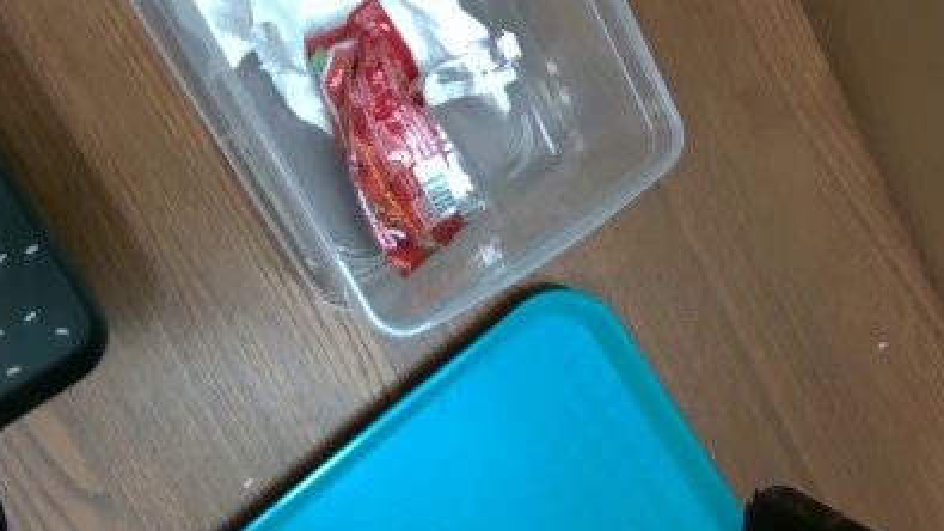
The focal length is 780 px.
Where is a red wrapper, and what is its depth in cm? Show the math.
Position in the image: (393, 144)
Edge pixels: (338, 27), (439, 247)
Span in pixels = √((439 - 338)² + (247 - 27)²) = 242 px
Actual span ≈ 12.4 cm
Distance = focal length · actual span / span in pixels = 780 · 12.4 / 242 = 40.0 cm
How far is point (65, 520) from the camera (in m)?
0.390
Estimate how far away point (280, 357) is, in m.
0.423
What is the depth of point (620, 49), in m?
0.373
